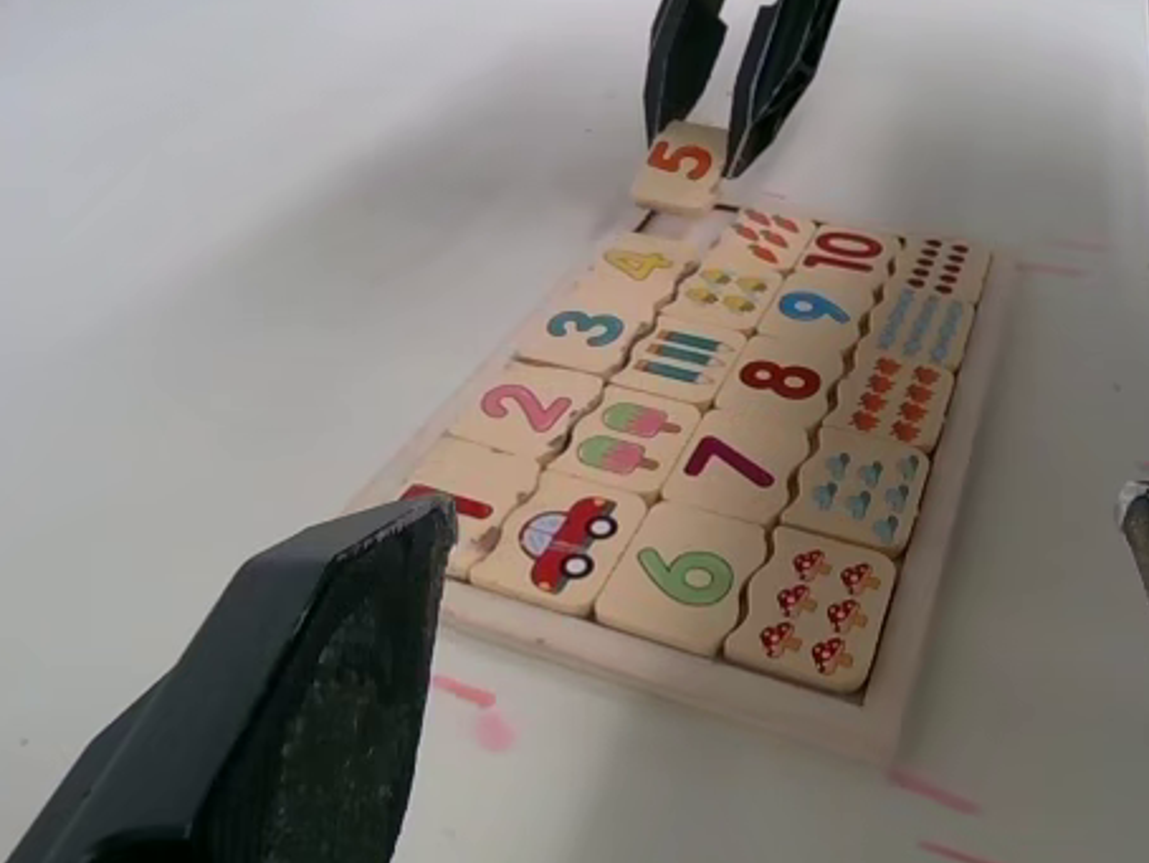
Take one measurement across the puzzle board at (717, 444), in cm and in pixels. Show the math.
True span ≈ 12.6 cm
Edge pixels: (477, 377), (955, 511)
Span in the image = √((955 - 477)² + (511 - 377)²) = 496 px
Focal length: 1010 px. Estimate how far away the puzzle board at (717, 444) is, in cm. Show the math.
Depth = focal length × true span / span in the image = 1010 × 12.6 / 496 = 25.7 cm
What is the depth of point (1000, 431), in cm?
25.9
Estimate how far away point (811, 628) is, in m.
0.202
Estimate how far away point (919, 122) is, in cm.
41.7
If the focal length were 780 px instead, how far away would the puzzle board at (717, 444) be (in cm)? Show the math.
Depth = focal length × true span / span in the image = 780 × 12.6 / 496 = 19.8 cm
